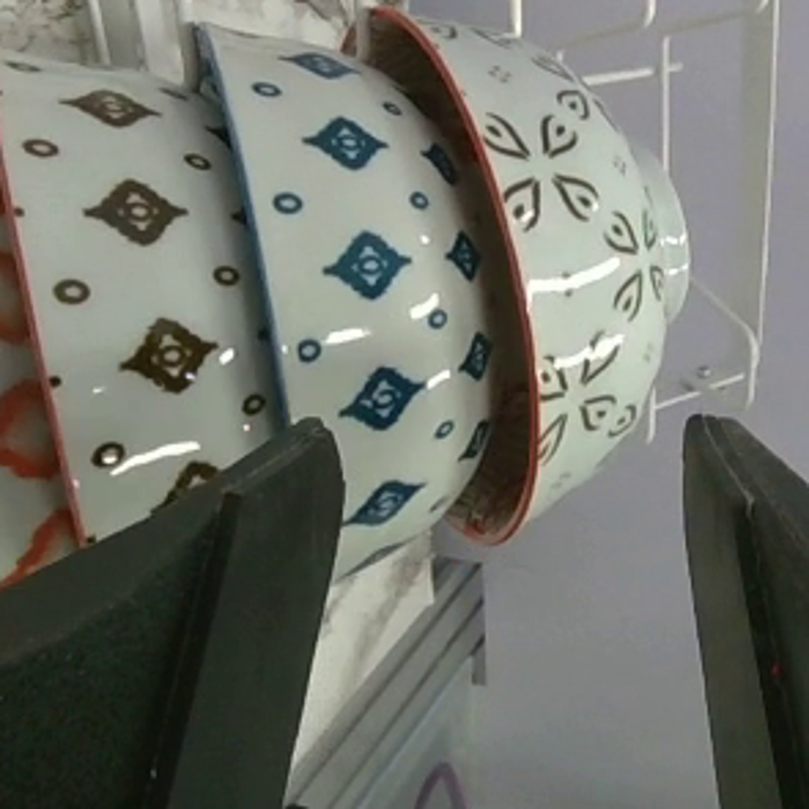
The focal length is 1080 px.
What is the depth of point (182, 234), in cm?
16.5
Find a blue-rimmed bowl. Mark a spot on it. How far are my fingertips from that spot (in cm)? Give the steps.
Where the fingertips would meet: at (509, 439), depth: about 14.9 cm
Blue-rimmed bowl: at (377, 256), depth: about 17.5 cm
Forward = object depth - fingertip depth = 17.5 - 14.9 = 2.6 cm
Right of the fingertips: about -2.3 cm
Down from the fingertips: about -2.6 cm
Total distance = sqrt(forward^2 + right^2 + down^2) = sqrt(2.6^2 + (-2.3)^2 + (-2.6)^2) = 4.3 cm
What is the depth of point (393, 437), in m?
0.181
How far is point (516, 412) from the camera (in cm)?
19.9
